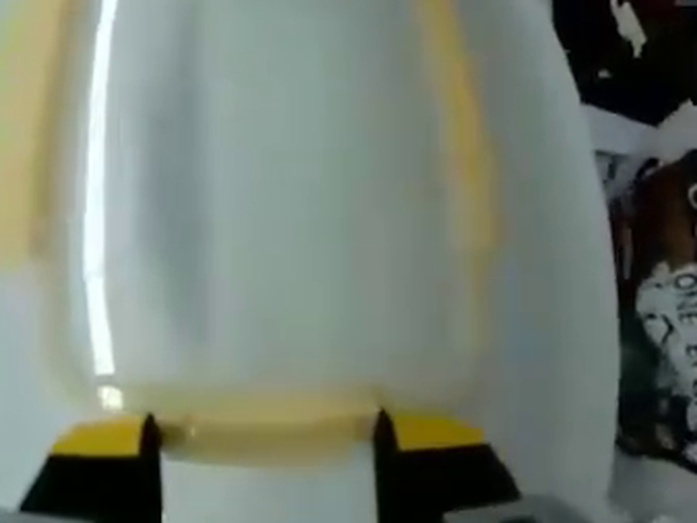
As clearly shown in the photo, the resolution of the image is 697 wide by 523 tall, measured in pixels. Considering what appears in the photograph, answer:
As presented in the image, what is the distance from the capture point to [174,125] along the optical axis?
17.5 cm

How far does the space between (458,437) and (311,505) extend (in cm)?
12.4

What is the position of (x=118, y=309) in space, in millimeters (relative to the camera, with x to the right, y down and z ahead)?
(-98, 23, 169)

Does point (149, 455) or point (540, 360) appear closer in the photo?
point (149, 455)

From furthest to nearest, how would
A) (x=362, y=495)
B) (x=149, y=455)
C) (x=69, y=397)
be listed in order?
(x=362, y=495)
(x=69, y=397)
(x=149, y=455)

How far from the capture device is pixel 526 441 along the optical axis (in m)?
0.205

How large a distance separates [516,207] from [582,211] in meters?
0.047

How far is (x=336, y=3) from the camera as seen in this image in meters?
0.195

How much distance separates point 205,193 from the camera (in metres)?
0.176

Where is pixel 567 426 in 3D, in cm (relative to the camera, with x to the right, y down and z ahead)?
(12.6, 9.4, 21.1)

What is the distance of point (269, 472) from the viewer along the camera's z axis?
0.182m

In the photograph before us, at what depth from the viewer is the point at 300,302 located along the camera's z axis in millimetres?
183

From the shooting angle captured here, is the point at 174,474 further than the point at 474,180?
No

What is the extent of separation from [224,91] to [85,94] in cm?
7.0

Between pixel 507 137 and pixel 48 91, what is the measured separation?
238mm

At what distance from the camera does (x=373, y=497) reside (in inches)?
7.48

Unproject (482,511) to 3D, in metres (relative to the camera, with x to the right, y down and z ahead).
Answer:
(0.027, 0.046, 0.068)

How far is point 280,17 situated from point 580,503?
0.324 m

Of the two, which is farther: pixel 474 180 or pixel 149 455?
pixel 474 180

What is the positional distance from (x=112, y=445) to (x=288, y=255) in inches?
4.48

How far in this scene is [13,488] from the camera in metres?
0.157

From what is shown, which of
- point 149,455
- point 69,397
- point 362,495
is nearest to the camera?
point 149,455

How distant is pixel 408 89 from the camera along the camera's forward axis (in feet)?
0.655
